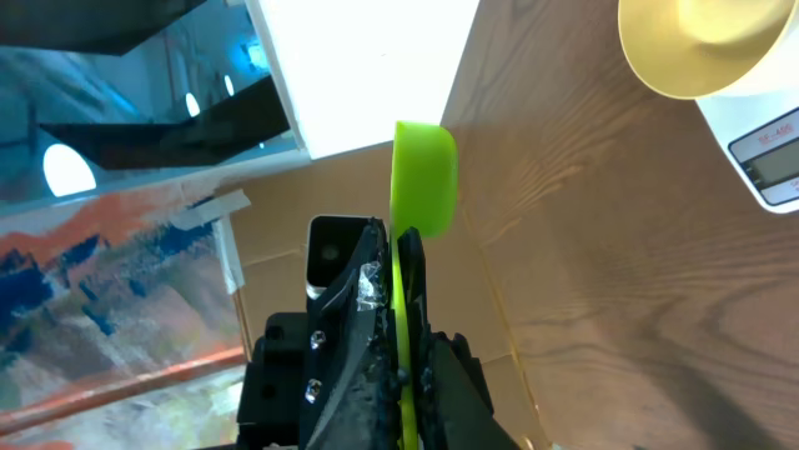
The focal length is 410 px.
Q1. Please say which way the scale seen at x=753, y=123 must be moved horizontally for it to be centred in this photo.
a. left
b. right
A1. a

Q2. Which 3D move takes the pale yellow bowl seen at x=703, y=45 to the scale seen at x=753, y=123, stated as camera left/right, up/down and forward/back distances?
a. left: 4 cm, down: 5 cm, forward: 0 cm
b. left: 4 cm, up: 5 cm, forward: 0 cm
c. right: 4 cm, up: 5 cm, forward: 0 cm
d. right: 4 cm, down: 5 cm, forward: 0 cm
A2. d

